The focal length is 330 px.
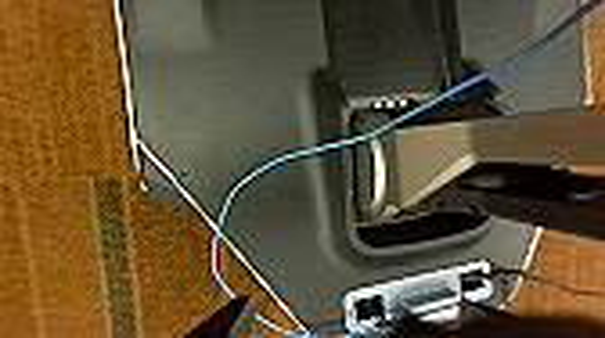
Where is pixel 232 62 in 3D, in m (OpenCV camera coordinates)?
(-0.079, -0.120, 0.368)

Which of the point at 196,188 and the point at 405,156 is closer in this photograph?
the point at 405,156

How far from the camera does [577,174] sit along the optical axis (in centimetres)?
24.1

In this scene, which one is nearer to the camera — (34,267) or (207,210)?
(207,210)

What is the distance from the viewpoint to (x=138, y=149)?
35.4 centimetres

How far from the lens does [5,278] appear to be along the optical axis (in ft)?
1.977

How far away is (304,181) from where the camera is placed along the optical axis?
0.380m

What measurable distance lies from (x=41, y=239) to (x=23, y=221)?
4.4cm

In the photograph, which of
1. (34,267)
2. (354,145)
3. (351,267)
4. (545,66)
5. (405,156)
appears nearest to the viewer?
(405,156)

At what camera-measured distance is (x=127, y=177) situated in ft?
2.047

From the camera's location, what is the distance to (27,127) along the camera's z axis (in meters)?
0.573

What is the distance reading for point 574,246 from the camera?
96.5cm

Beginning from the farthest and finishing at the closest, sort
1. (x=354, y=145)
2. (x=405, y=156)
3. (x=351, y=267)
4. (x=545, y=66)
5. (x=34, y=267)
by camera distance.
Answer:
(x=34, y=267), (x=545, y=66), (x=351, y=267), (x=354, y=145), (x=405, y=156)

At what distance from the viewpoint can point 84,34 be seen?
0.573m

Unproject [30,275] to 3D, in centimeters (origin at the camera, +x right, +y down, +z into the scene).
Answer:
(-50.9, 19.9, 61.1)

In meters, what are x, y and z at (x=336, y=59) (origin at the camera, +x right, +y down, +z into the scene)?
(0.045, -0.143, 0.423)

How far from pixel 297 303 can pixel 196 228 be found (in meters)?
0.349

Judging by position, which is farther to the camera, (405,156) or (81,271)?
(81,271)

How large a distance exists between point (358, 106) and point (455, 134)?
19.5cm

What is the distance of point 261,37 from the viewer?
0.373 metres

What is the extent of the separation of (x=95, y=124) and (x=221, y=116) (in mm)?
370

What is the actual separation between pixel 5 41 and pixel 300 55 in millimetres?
529

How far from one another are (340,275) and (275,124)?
19.9cm
